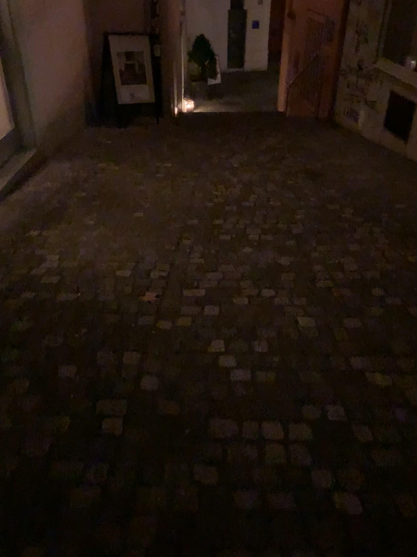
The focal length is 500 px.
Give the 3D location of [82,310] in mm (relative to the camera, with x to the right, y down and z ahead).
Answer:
(-630, 159, 2482)

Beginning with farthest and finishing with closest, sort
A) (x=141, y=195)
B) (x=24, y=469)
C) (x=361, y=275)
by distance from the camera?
1. (x=141, y=195)
2. (x=361, y=275)
3. (x=24, y=469)

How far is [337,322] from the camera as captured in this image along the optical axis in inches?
94.2

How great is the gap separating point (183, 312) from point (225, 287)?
1.15 feet

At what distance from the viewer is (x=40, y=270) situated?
2.89 m

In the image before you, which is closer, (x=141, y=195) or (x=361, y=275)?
(x=361, y=275)

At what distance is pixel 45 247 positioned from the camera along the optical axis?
3217mm

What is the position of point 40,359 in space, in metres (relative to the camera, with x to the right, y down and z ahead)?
(-0.70, 0.34, 2.06)

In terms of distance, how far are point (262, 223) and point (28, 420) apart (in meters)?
2.31

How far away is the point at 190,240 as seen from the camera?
11.0 ft

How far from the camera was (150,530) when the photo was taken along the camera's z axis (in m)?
1.41

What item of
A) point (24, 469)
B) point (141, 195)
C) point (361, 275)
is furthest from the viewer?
point (141, 195)

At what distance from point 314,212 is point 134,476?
2.75 metres

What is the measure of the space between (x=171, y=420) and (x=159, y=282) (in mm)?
1100

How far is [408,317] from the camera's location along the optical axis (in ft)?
7.91

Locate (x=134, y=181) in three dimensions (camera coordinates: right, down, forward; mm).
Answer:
(-677, -883, 4514)

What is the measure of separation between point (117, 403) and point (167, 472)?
353 millimetres

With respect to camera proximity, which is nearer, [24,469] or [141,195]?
[24,469]

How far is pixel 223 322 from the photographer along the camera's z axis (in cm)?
241

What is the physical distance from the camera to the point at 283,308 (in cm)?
251

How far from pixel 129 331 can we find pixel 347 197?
8.25ft

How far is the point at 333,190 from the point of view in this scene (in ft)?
14.0
